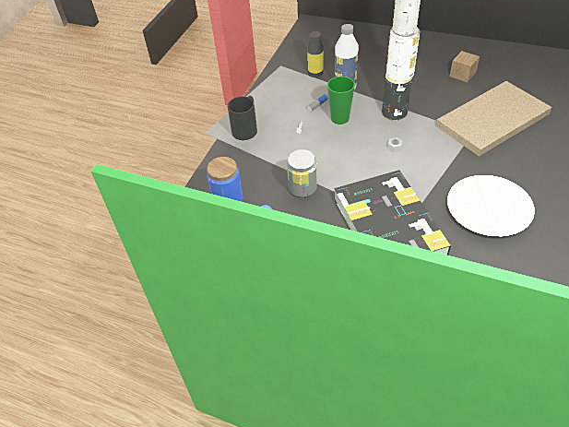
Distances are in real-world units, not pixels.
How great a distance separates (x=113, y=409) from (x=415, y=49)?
1482mm

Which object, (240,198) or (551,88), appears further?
(551,88)

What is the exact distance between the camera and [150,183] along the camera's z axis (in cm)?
98.9

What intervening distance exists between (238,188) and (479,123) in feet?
2.05

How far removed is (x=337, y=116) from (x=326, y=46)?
1.197 ft

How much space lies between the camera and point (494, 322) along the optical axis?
0.90 meters

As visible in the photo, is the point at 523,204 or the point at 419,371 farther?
the point at 523,204

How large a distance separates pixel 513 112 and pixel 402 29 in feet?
1.24

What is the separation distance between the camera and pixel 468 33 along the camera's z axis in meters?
1.70

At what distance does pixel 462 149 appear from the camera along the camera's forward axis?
139.8cm

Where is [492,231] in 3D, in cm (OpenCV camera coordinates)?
(43.7, 3.9, 121.3)

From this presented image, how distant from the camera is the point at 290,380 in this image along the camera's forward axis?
4.532 ft

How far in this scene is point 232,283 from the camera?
3.704 feet

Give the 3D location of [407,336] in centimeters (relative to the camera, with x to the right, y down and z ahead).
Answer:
(22.0, 22.1, 102.7)

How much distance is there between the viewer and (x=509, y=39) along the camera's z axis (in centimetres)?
167.3

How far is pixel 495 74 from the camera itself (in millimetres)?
1584

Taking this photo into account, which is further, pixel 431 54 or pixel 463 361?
pixel 431 54
